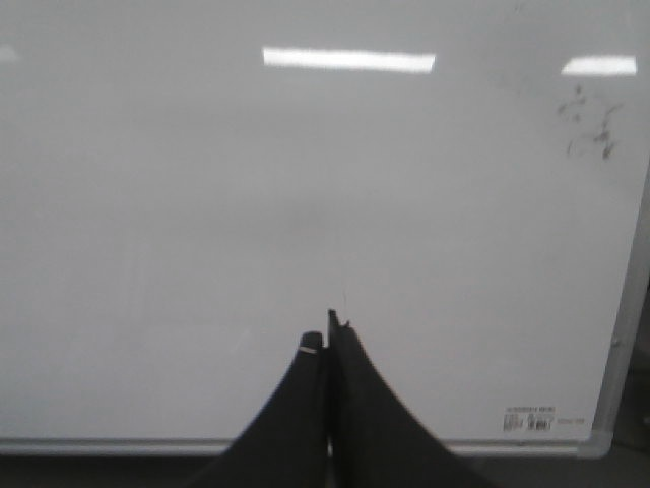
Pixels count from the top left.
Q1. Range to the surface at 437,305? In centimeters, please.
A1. Around 42.7 cm.

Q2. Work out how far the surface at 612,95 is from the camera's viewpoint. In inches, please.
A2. 15.0 in, roughly.

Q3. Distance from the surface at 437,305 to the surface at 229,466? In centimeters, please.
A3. About 38.0 cm, straight-line.

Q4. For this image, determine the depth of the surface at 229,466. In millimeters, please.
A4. Around 65 mm.

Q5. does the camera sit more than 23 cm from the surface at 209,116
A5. yep

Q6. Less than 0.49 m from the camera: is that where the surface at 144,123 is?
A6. yep

